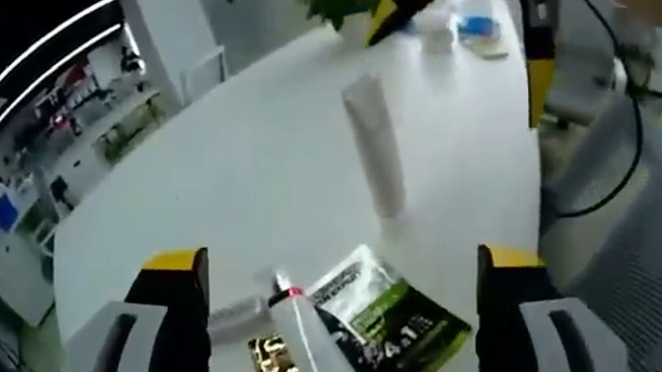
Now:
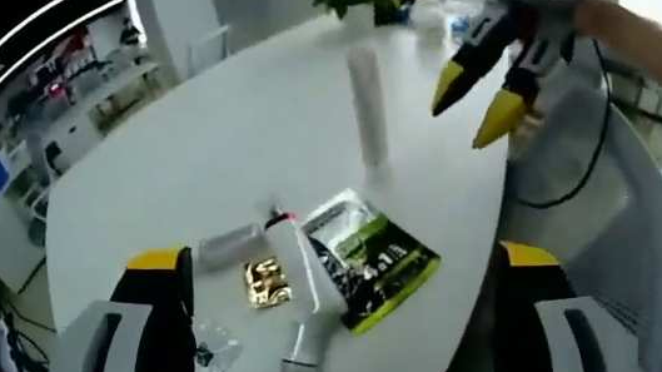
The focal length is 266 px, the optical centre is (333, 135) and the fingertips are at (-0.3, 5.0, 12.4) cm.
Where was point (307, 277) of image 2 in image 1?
[312, 369]
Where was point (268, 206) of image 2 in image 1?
[269, 278]
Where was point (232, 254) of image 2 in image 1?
[238, 328]
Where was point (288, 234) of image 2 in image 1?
[292, 314]
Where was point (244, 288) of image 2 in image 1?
[254, 366]
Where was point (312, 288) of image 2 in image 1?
out of view
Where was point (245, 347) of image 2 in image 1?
out of view
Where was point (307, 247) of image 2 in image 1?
[313, 328]
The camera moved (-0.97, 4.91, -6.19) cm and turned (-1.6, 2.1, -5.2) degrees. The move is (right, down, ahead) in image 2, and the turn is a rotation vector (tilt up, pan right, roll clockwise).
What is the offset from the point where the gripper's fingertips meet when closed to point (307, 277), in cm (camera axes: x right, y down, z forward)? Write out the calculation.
In image 1: (312, 369)
Lens distortion: too large to triangulate
Estimated depth ~ 21.9 cm
Right of the camera ~ -2.5 cm
Down from the camera ~ 12.9 cm
From the fingertips = (right, down, depth) - fingertips = (-2.5, 12.9, 21.9) - (-0.3, 5.0, 12.4) = (-2.2, 7.9, 9.5) cm
Would the fingertips close on that exact spot? no
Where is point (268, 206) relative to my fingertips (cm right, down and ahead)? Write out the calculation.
In image 1: (269, 278)
Lens distortion: too large to triangulate
Estimated depth ~ 30.5 cm
Right of the camera ~ -7.9 cm
Down from the camera ~ 8.4 cm
From the fingertips = (right, down, depth) - fingertips = (-7.9, 8.4, 30.5) - (-0.3, 5.0, 12.4) = (-7.6, 3.4, 18.1) cm
Would the fingertips close on that exact spot? no
